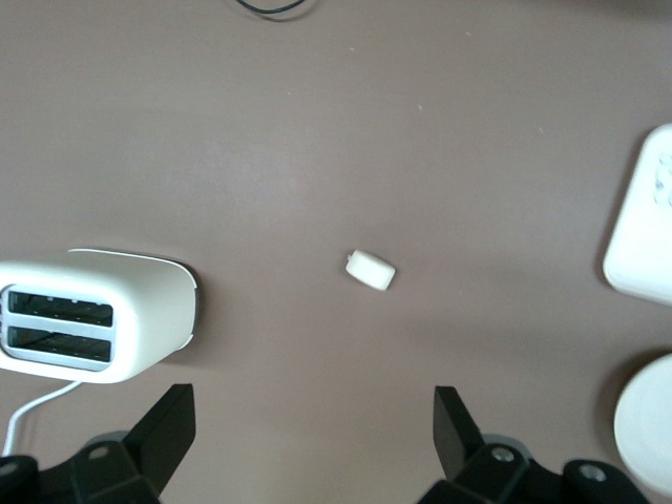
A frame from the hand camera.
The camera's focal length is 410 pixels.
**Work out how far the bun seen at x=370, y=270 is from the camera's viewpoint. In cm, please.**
Somewhere near 55.2 cm.

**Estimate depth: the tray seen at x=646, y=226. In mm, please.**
537 mm.

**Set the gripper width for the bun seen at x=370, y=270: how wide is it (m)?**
Roughly 0.040 m.

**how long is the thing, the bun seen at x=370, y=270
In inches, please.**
It measures roughly 2.7 in.

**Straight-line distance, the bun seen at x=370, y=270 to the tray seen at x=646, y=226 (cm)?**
The distance is about 37.2 cm.

